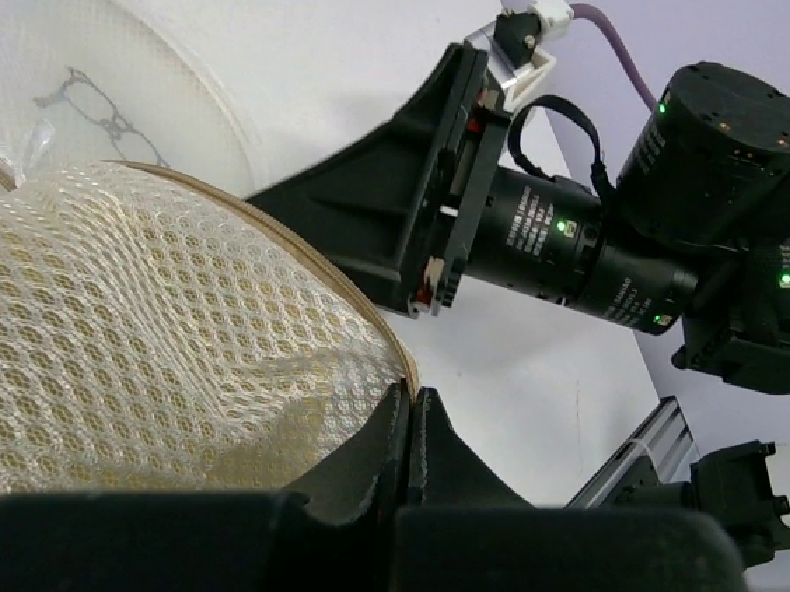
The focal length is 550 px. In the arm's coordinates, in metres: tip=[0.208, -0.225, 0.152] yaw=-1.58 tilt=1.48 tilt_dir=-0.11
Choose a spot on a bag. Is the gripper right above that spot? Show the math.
Bag: pixel (179, 347)
Where the gripper would land: (172, 486)
Error right in the picture ≈ -0.052 m
Error up in the picture ≈ 0.005 m
Picture right, in the arm's axes = (cos(yaw), sin(yaw)) = (cos(-1.58), sin(-1.58)) = (-0.009, -1.000)
Picture up, in the arm's axes = (-sin(yaw), cos(yaw)) = (1.000, -0.009)
Move = error right × picture right + error up × picture up = -0.052 × (-0.009, -1.000) + 0.005 × (1.000, -0.009) = (0.005, 0.052) m
New position = tip + move = (0.208, -0.225) + (0.005, 0.052) = (0.213, -0.173) m
Length of the move = √(0.005² + 0.052²) = 0.052 m
Lined up (within 0.02 m)? 0.052 ≥ 0.02, so no
